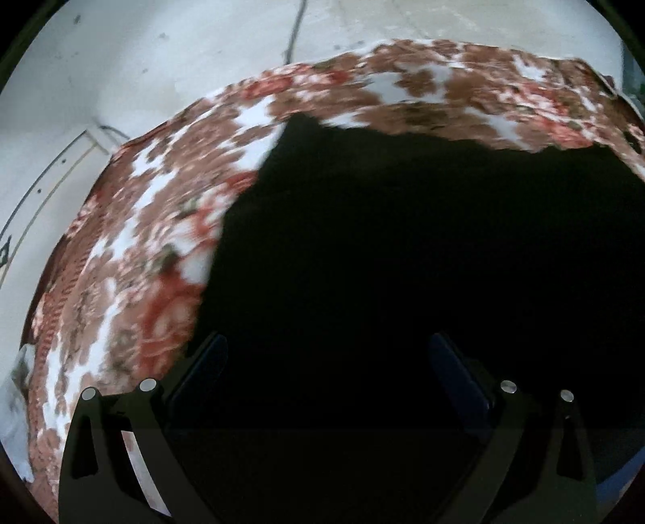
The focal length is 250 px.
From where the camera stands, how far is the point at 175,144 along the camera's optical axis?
17.80 inches

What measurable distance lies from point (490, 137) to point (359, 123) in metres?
0.185

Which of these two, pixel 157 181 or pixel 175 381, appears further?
pixel 157 181

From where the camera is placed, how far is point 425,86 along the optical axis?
0.354 m

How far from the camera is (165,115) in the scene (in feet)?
1.907

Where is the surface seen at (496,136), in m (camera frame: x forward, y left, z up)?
(0.247, -0.233, 0.178)

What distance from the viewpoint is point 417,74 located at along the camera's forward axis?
1.180ft

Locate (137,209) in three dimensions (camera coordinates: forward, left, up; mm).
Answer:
(339, 338, 100)

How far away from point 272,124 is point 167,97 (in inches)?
20.62

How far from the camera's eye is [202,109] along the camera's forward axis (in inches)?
19.86

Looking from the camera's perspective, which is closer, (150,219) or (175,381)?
(175,381)

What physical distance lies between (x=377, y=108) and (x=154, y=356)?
0.443 metres

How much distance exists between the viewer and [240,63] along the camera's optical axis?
1.593ft

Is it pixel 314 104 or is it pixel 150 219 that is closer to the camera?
pixel 150 219

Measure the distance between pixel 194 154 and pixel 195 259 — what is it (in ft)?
0.966

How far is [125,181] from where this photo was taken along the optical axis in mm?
440

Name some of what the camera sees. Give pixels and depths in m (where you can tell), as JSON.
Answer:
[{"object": "black garment", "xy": [423, 250]}, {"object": "floral blanket", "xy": [153, 250], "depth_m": 0.251}, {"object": "pale wall", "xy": [161, 61]}]

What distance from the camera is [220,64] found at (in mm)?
479
